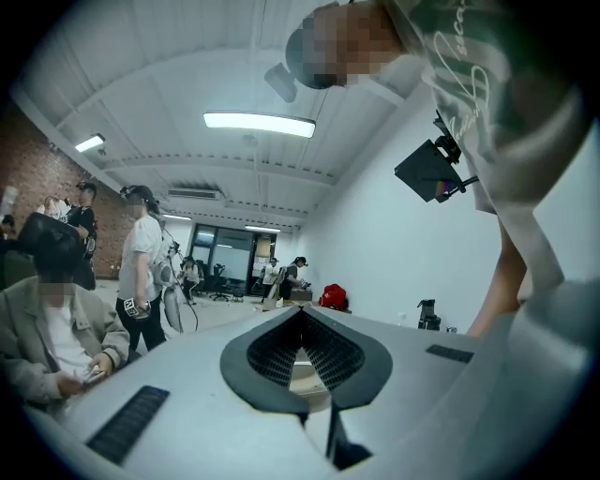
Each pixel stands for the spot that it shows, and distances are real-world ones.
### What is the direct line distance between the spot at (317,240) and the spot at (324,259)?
0.57 meters

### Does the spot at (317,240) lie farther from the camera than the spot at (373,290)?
yes

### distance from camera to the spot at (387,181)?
1.18 meters

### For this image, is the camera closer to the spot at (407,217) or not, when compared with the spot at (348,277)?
yes

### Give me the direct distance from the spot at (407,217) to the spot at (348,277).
1.05 meters

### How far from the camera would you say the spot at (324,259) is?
2.53 meters

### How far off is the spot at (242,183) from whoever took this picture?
2.67 meters

